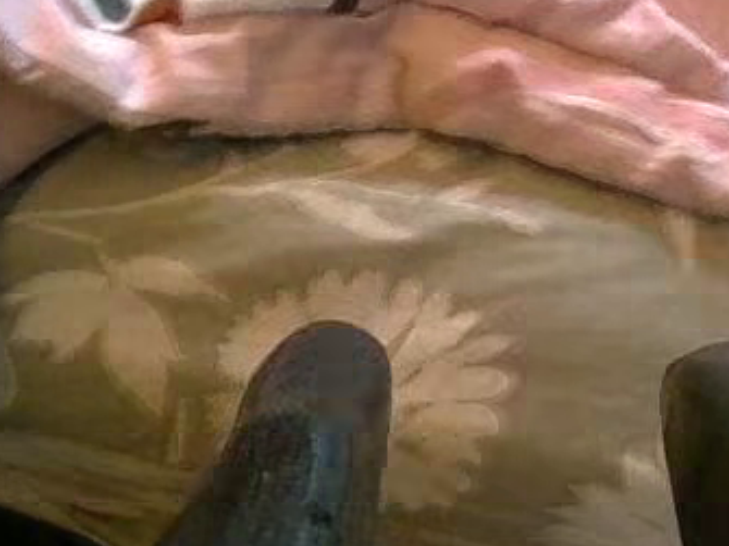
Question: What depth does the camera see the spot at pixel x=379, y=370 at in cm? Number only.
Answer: 9.6

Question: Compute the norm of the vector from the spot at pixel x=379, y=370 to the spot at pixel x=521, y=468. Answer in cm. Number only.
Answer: 21.0

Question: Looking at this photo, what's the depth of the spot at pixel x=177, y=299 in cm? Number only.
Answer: 31.9

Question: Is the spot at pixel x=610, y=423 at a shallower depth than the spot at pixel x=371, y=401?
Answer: no

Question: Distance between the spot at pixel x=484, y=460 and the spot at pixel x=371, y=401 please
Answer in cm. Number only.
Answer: 21.8

